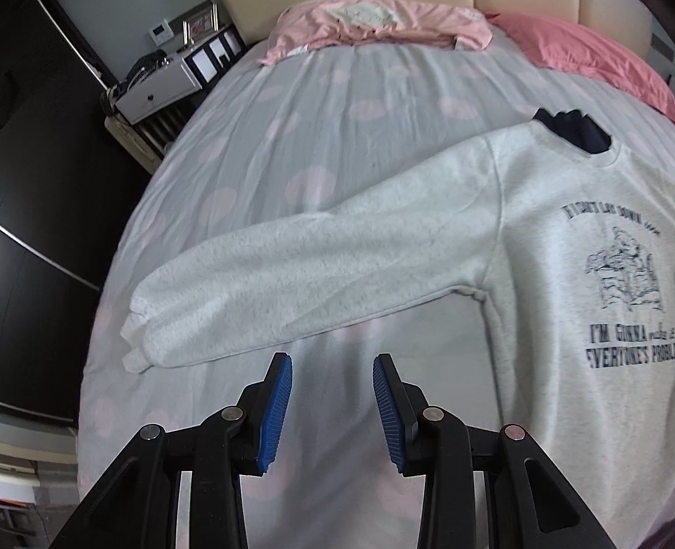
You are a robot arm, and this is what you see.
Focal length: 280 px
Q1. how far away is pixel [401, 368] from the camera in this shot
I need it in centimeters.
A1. Around 22.4 cm.

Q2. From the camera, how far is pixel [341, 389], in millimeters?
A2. Close to 227 mm.

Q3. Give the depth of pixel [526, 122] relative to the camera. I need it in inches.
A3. I'd estimate 12.1 in.

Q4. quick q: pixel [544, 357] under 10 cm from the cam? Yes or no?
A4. No.

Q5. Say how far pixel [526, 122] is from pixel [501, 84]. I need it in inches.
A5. Straight line: 6.2 in.

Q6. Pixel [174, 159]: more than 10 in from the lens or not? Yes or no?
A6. Yes.

